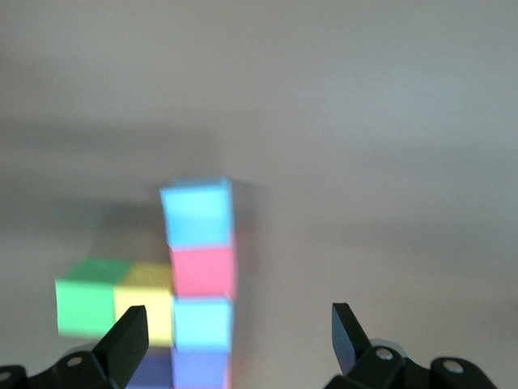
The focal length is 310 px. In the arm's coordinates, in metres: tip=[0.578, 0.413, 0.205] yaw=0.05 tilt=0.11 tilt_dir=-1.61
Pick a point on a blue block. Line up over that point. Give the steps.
Blue block: at (204, 320)
Going straight down, the gripper lands at: (251, 207)
Gap right in the picture: about -0.050 m
Gap up in the picture: about -0.109 m
Picture right, in the arm's axes = (cos(yaw), sin(yaw)) = (cos(0.05), sin(0.05)) = (0.999, 0.050)
Picture up, in the arm's axes = (-sin(yaw), cos(yaw)) = (-0.050, 0.999)
Move = gap right * picture right + gap up * picture up = -0.050 * (0.999, 0.050) + (-0.109) * (-0.050, 0.999) = (-0.044, -0.111) m
New position = tip + move = (0.578, 0.413) + (-0.044, -0.111) = (0.534, 0.302) m
Distance to move = sqrt((-0.044)^2 + (-0.111)^2) = 0.119 m
Lined up before moving (within 0.02 m)? 0.119 >= 0.02, so no
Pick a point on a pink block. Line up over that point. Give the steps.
Pink block: at (204, 271)
Going straight down, the gripper lands at: (251, 207)
Gap right in the picture: about -0.048 m
Gap up in the picture: about -0.053 m
Picture right, in the arm's axes = (cos(yaw), sin(yaw)) = (cos(0.05), sin(0.05)) = (0.999, 0.050)
Picture up, in the arm's axes = (-sin(yaw), cos(yaw)) = (-0.050, 0.999)
Move = gap right * picture right + gap up * picture up = -0.048 * (0.999, 0.050) + (-0.053) * (-0.050, 0.999) = (-0.045, -0.055) m
New position = tip + move = (0.578, 0.413) + (-0.045, -0.055) = (0.533, 0.358) m
Distance to move = sqrt((-0.045)^2 + (-0.055)^2) = 0.071 m
Lined up before moving (within 0.02 m)? 0.071 >= 0.02, so no
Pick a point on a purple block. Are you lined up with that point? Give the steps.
Purple block: at (197, 369)
Going straight down, the gripper lands at: (251, 207)
Gap right in the picture: about -0.062 m
Gap up in the picture: about -0.169 m
Picture right, in the arm's axes = (cos(yaw), sin(yaw)) = (cos(0.05), sin(0.05)) = (0.999, 0.050)
Picture up, in the arm's axes = (-sin(yaw), cos(yaw)) = (-0.050, 0.999)
Move = gap right * picture right + gap up * picture up = -0.062 * (0.999, 0.050) + (-0.169) * (-0.050, 0.999) = (-0.053, -0.172) m
New position = tip + move = (0.578, 0.413) + (-0.053, -0.172) = (0.525, 0.241) m
Distance to move = sqrt((-0.053)^2 + (-0.172)^2) = 0.180 m
Lined up (within 0.02 m)? 0.180 >= 0.02, so no
